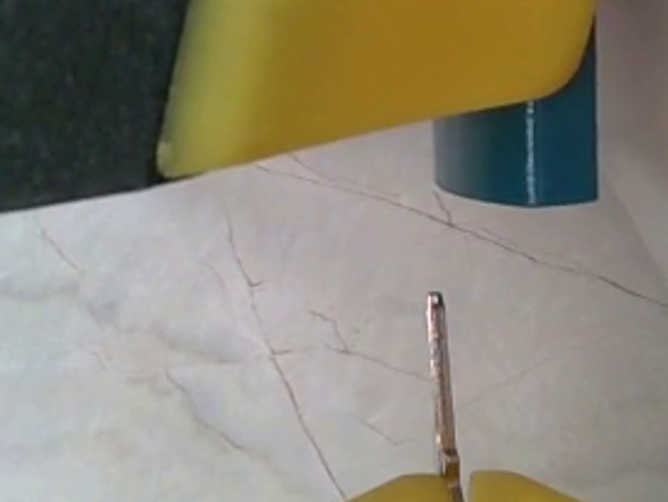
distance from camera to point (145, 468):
0.18 m
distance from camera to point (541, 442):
0.15 m
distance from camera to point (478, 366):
0.16 m
